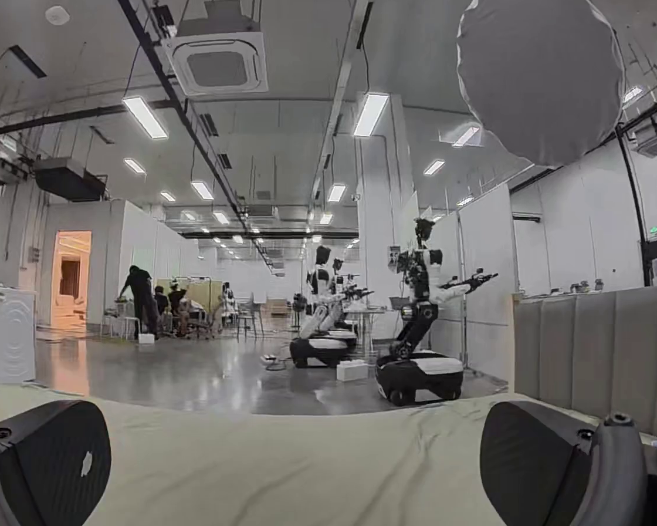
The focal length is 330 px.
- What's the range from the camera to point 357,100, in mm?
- 6942 mm.
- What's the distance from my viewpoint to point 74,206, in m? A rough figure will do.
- 6.43 m.
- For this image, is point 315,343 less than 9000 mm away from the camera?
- Yep.
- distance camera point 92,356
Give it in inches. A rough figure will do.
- 151 in.
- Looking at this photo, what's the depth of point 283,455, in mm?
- 710 mm.
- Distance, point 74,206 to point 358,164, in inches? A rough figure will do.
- 270 in.
